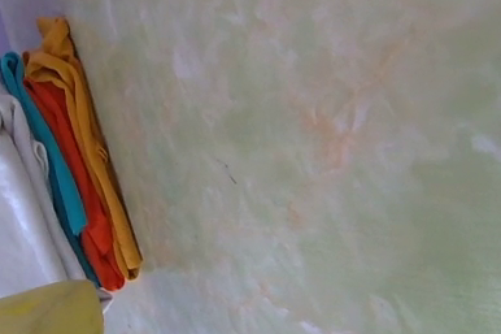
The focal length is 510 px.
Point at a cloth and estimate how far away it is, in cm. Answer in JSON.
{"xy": [97, 237], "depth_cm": 41.1}
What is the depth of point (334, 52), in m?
0.18
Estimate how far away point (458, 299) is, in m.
0.16
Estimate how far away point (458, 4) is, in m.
0.14
